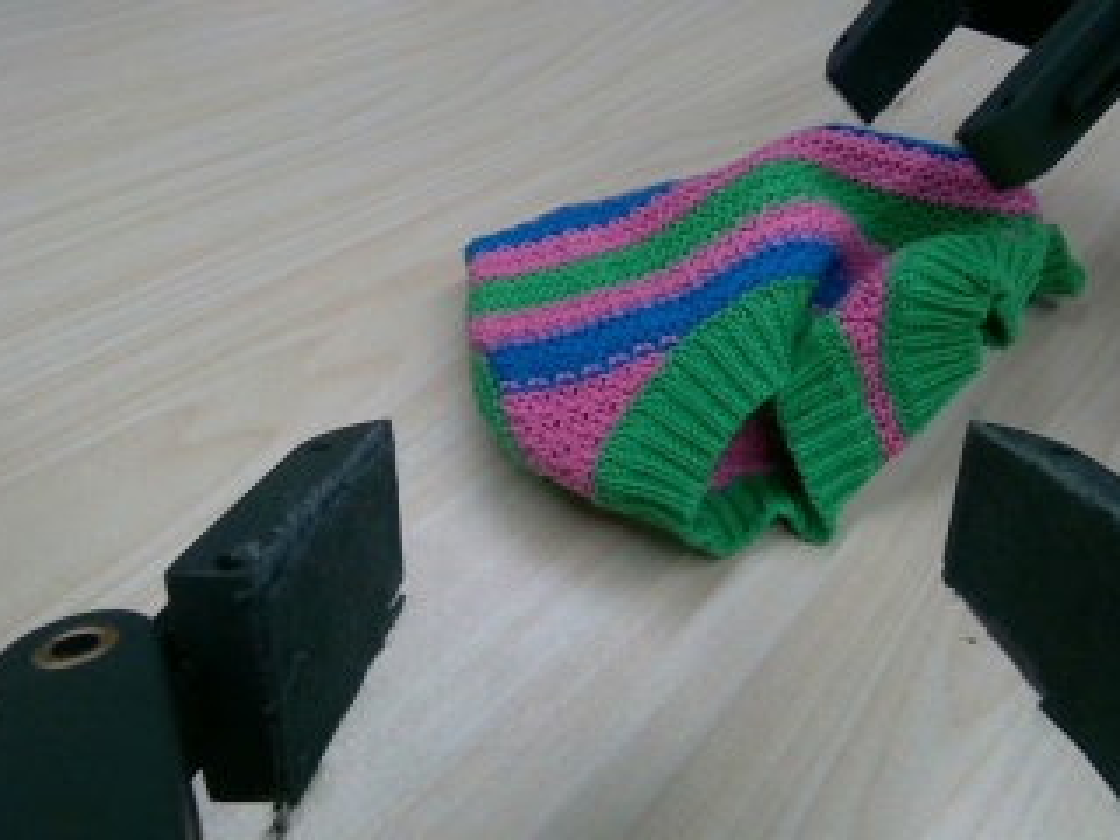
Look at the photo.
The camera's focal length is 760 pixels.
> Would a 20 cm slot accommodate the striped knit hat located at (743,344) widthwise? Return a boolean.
true
